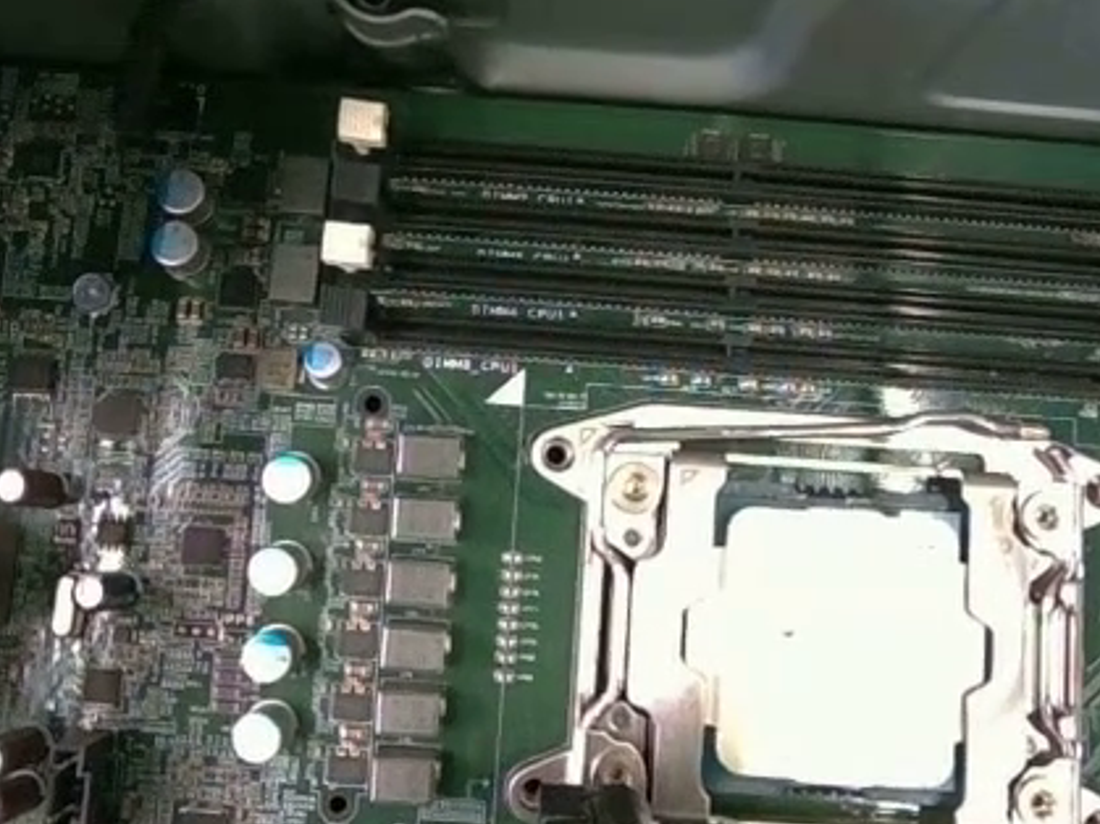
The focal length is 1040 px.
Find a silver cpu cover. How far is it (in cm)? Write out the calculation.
Position in the image: (828, 618)
Edges: (575, 639), (1079, 657)
Size in pixels = √((1079 − 575)² + (657 − 639)²) = 504 px
Physical size ≈ 8.3 cm
Depth = focal length × physical size ÷ size in pixels = 1040 × 8.3 ÷ 504 = 17.1 cm
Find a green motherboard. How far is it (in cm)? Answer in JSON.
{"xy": [153, 384], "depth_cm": 17.7}
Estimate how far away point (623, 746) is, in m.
0.166
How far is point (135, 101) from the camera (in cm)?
16.2
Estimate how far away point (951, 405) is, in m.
0.178
